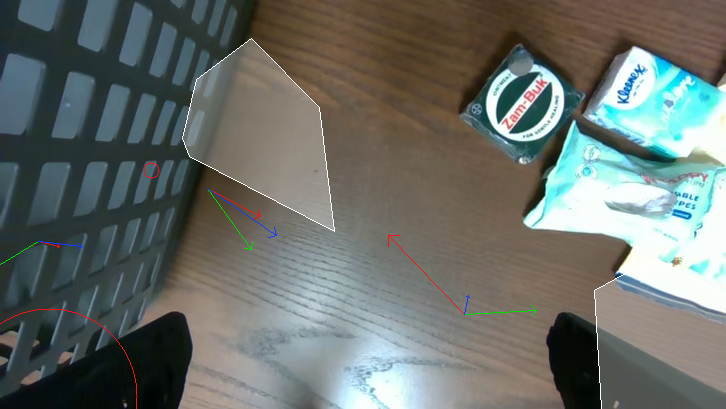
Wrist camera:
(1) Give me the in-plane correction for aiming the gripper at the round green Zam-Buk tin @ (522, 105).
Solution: Shift it 4.5 in to the right and 0.8 in up.
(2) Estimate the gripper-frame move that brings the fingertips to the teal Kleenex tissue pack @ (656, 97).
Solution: Approximately 8.0 in to the right, 1.1 in up and 7.6 in forward.
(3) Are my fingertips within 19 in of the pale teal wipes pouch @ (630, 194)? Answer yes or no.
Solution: yes
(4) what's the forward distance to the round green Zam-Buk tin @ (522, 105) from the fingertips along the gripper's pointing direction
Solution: Something like 7.9 in.
